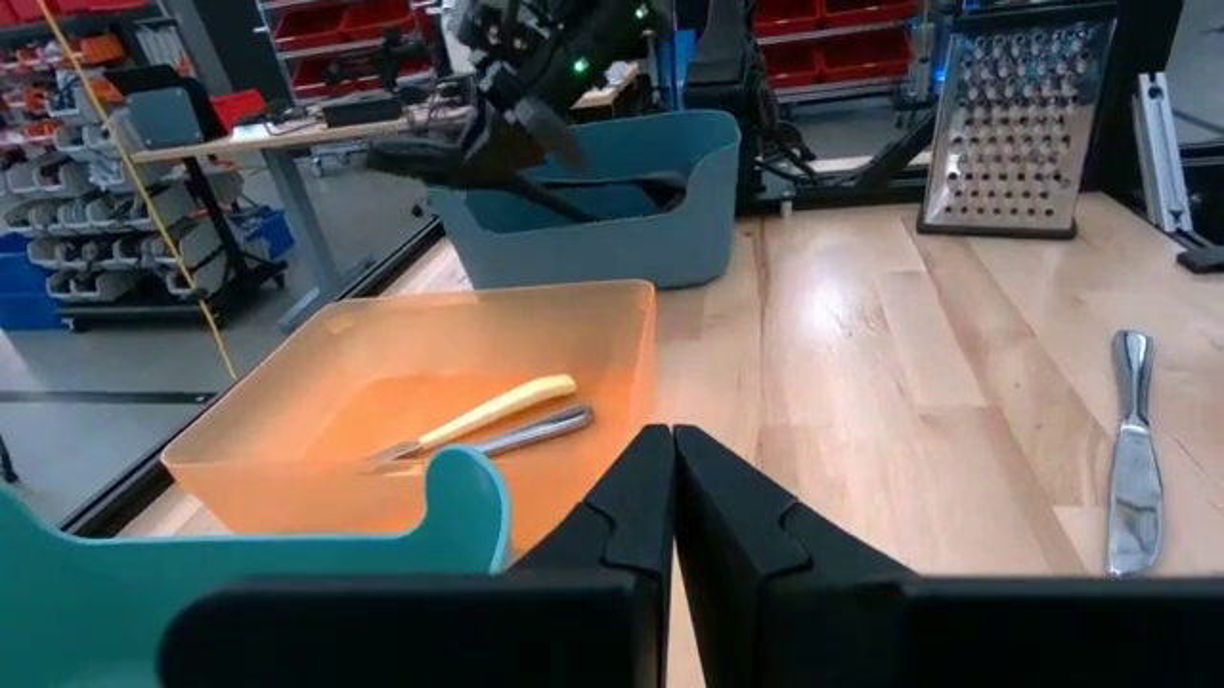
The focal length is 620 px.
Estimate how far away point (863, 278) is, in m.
0.545
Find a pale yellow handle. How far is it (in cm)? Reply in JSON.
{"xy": [546, 388], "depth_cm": 43.0}
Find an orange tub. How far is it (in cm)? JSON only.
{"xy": [393, 362], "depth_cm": 48.9}
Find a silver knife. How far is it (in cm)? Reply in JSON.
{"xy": [1136, 494], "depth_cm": 30.4}
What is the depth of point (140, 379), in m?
2.656
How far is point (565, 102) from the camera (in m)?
0.469
